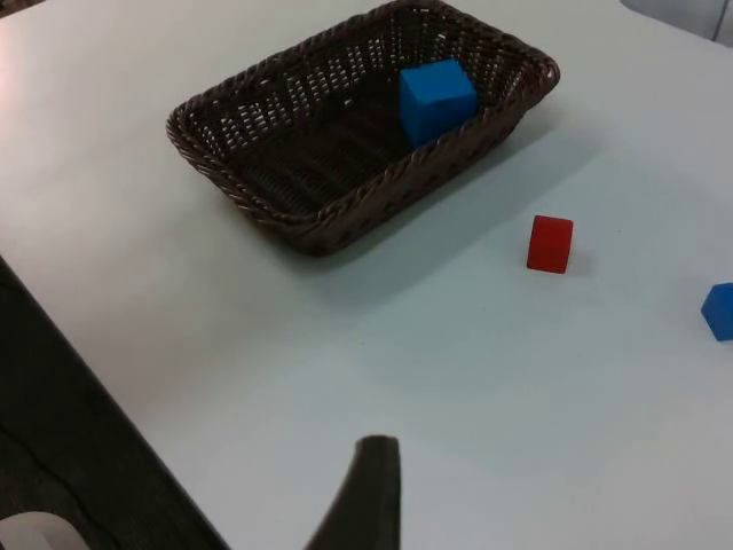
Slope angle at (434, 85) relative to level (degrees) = 2
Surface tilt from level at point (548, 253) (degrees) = 89
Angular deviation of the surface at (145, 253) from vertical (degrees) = 90
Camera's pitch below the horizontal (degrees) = 47
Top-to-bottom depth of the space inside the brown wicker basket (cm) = 5.8
